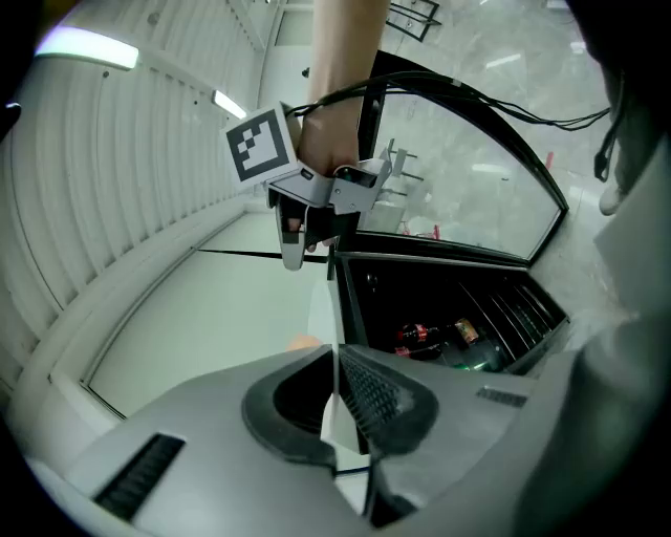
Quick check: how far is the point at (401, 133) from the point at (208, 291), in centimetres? 319.4
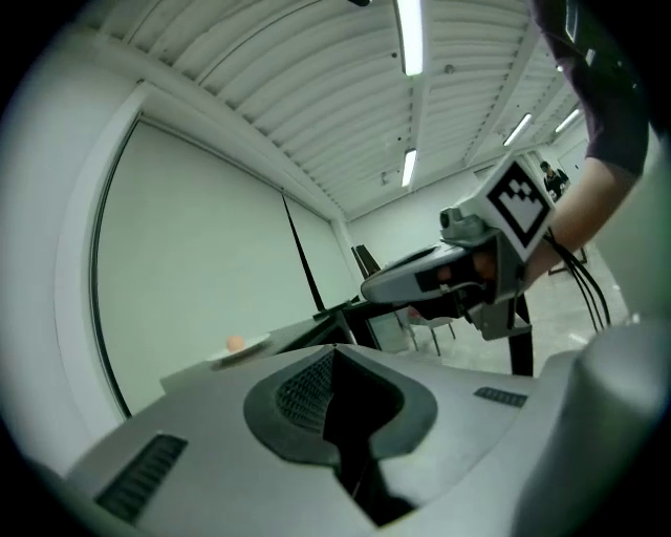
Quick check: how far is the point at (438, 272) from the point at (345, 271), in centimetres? 329.4
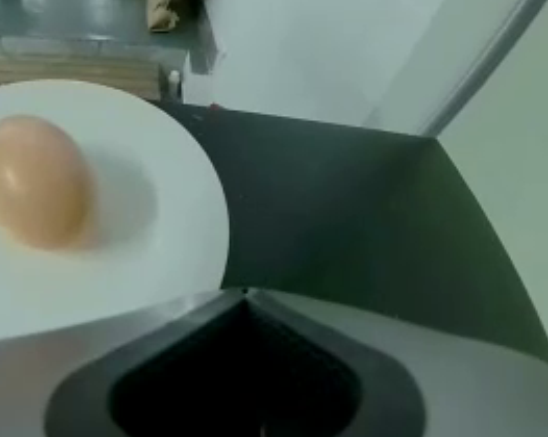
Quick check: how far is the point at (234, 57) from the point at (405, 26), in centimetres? 82.3
